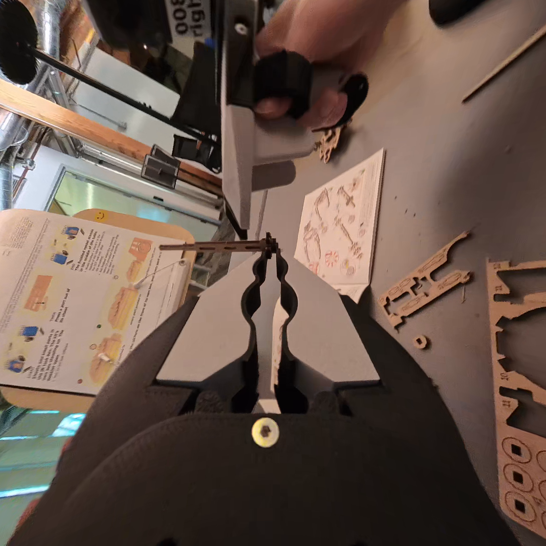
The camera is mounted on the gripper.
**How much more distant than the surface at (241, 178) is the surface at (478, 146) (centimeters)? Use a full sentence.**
From the viewpoint, the surface at (478, 146) is farther than the surface at (241, 178) by approximately 4.1 centimetres.

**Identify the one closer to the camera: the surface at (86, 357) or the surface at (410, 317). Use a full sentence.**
Between the surface at (86, 357) and the surface at (410, 317), the one that comes first in depth is the surface at (410, 317).

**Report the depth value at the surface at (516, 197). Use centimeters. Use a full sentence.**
Relative to the camera, the surface at (516, 197) sits at a depth of 14.5 centimetres.

